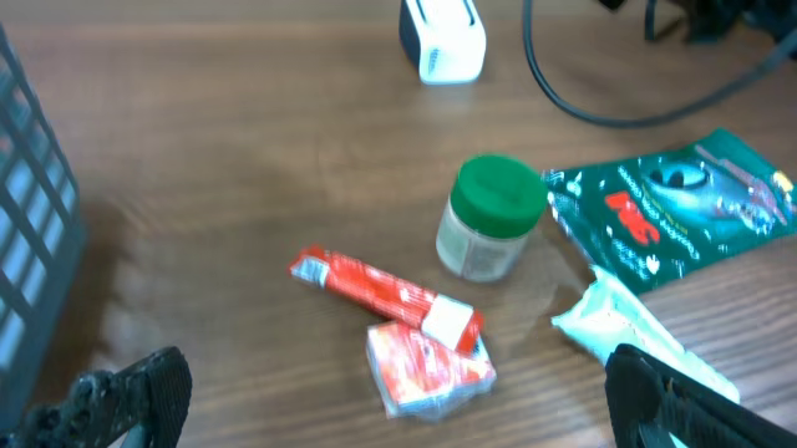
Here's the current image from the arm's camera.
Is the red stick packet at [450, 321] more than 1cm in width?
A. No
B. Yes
B. Yes
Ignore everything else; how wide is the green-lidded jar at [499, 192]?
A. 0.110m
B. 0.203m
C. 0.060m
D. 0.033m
C. 0.060m
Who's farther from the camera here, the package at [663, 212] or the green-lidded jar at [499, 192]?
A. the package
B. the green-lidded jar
A. the package
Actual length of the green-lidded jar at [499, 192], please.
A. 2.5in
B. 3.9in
B. 3.9in
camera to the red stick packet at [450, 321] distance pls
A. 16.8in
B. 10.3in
B. 10.3in
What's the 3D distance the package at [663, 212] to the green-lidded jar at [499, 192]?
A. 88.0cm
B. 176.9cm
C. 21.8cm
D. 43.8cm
C. 21.8cm
